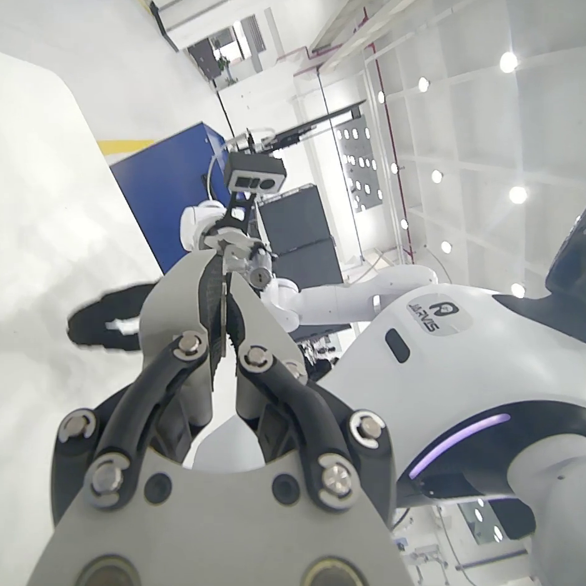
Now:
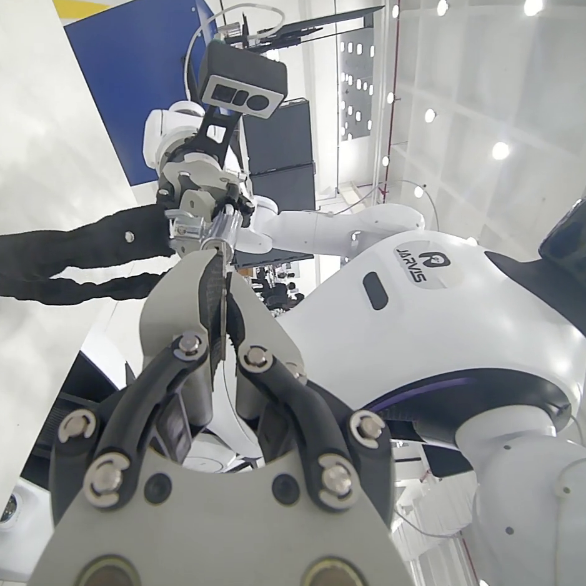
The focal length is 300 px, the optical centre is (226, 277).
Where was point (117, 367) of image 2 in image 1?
hidden
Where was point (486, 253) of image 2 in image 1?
[494, 296]
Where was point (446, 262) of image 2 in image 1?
[454, 309]
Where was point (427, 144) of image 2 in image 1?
[442, 201]
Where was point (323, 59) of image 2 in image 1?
[324, 147]
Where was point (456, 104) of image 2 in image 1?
[460, 162]
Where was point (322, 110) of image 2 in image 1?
[332, 189]
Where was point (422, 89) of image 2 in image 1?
[423, 155]
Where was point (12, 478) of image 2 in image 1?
hidden
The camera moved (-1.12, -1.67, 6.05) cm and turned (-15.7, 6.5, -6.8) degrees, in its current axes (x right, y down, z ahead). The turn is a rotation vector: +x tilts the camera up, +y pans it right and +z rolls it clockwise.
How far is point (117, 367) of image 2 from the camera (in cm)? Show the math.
Same point in image 1: hidden, so can't triangulate
Depth ≈ 92.5 cm
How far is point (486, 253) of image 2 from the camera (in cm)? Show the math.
Same point in image 1: (494, 296)
Lens distortion: too large to triangulate
Depth ≈ 37.0 cm
